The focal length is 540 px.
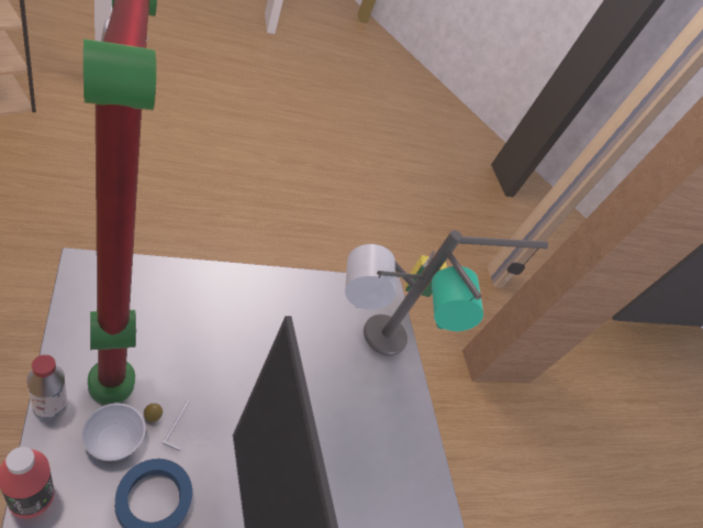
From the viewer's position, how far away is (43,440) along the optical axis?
33.12 inches

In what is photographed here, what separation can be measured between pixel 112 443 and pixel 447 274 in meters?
0.619

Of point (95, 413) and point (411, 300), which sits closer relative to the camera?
point (95, 413)

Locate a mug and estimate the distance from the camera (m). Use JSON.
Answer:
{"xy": [367, 278], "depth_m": 0.921}

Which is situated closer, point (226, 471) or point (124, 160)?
point (124, 160)

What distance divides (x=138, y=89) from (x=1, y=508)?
4.162 feet

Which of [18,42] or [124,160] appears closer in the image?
[124,160]

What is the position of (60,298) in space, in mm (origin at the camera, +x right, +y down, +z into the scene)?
(-532, 63, 996)

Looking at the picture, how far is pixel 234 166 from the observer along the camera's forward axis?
2.316 meters

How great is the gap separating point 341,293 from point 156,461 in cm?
52.8

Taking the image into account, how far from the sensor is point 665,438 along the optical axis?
216.7 centimetres

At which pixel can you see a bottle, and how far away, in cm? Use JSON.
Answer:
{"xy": [47, 388], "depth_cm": 79.0}

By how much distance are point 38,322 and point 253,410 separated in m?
1.174

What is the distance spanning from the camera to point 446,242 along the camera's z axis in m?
0.957

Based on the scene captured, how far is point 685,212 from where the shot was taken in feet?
4.532

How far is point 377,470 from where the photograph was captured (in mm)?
993

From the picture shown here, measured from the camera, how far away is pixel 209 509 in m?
0.858

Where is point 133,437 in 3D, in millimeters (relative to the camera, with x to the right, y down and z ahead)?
(-353, 280, 880)

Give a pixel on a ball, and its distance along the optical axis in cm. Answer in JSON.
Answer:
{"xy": [153, 413], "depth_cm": 89.3}

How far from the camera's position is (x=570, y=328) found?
1793 mm

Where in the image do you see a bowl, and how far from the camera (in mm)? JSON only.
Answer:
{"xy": [113, 431], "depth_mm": 879}
